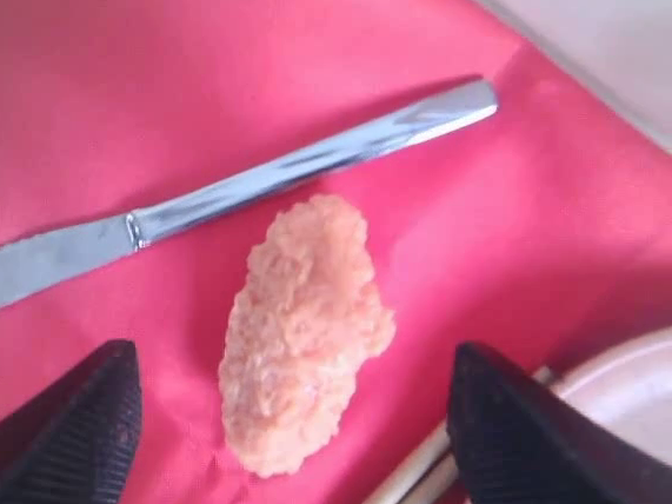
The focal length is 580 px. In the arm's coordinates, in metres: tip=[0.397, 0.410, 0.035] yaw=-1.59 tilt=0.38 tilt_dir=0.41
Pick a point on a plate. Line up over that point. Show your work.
Plate: pixel (620, 390)
Going straight down, the gripper lands at: (313, 354)
Offset right in the image ≈ 0.074 m
Offset up in the image ≈ -0.008 m
Image right, in the arm's axes = (cos(yaw), sin(yaw)) = (cos(-1.59), sin(-1.59)) = (-0.019, -1.000)
Image up, in the arm's axes = (-sin(yaw), cos(yaw)) = (1.000, -0.019)
Move = offset right * image right + offset up * image up = 0.074 * (-0.019, -1.000) + (-0.008) * (1.000, -0.019) = (-0.009, -0.074) m
Goal = tip + move = (0.397, 0.410) + (-0.009, -0.074) = (0.388, 0.336) m
Distance to move = sqrt((-0.009)^2 + (-0.074)^2) = 0.075 m
Lined up before the move (within 0.02 m)? 0.075 >= 0.02, so no
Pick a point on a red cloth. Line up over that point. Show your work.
Red cloth: pixel (92, 90)
Going straight down, the gripper lands at: (313, 354)
Offset right in the image ≈ -0.071 m
Offset up in the image ≈ 0.071 m
Image right, in the arm's axes = (cos(yaw), sin(yaw)) = (cos(-1.59), sin(-1.59)) = (-0.019, -1.000)
Image up, in the arm's axes = (-sin(yaw), cos(yaw)) = (1.000, -0.019)
Move = offset right * image right + offset up * image up = -0.071 * (-0.019, -1.000) + 0.071 * (1.000, -0.019) = (0.072, 0.070) m
Goal = tip + move = (0.397, 0.410) + (0.072, 0.070) = (0.469, 0.480) m
Distance to move = sqrt(0.072^2 + 0.070^2) = 0.100 m
Lined up before the move (within 0.02 m)? 0.100 >= 0.02, so no
